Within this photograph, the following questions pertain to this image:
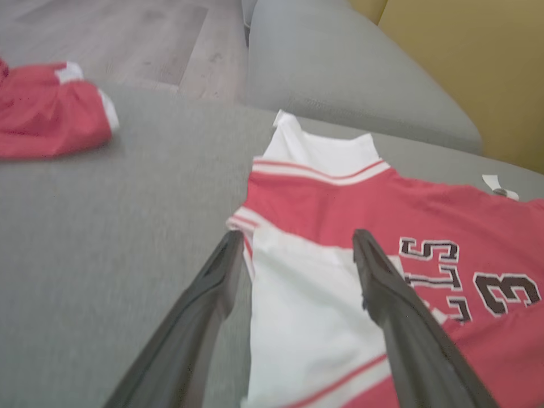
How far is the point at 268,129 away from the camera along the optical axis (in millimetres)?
341

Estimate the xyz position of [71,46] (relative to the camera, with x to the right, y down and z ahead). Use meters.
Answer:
(-0.797, -0.626, 1.154)

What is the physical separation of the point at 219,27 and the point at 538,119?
1.728 meters

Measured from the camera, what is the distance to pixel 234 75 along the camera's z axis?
1.326m

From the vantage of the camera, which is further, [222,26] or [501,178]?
[222,26]

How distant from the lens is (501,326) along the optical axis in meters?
0.198

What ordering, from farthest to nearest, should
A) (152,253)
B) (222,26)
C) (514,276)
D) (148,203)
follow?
(222,26)
(514,276)
(148,203)
(152,253)

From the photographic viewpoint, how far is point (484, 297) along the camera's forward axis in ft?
0.729

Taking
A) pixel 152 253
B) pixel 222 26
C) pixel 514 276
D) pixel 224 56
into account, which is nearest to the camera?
pixel 152 253

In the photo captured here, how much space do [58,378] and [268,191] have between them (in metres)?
0.184

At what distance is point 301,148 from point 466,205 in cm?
20.1

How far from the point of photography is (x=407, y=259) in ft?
0.764

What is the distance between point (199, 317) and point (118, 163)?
21.7 centimetres

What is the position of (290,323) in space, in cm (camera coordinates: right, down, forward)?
(1.2, 7.5, 16.9)

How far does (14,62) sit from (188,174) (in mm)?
1177

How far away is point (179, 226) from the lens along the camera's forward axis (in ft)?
0.699

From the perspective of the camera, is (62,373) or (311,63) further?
(311,63)

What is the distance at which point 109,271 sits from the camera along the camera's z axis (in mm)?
181

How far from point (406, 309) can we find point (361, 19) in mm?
1412

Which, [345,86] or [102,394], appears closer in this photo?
[102,394]

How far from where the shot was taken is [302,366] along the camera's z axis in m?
0.151

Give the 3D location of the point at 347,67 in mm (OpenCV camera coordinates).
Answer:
(175, -317, 640)

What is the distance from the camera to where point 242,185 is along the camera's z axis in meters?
0.256
